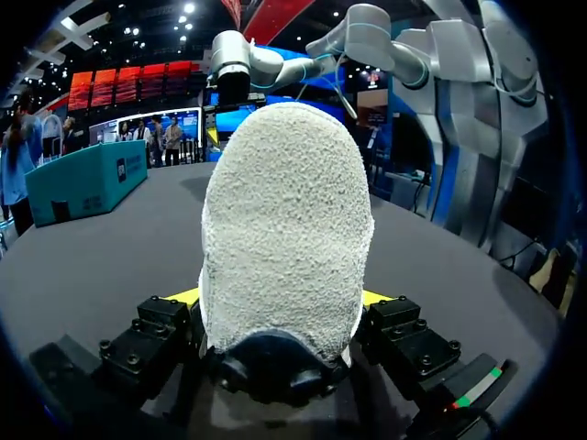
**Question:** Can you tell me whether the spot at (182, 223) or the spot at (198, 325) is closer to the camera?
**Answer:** The spot at (198, 325)

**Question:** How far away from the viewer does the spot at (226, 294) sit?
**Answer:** 6.0 cm

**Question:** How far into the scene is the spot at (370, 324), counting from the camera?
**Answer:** 7.2 cm

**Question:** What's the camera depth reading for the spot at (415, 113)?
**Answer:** 47.3 cm

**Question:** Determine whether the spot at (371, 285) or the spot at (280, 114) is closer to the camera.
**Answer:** The spot at (280, 114)

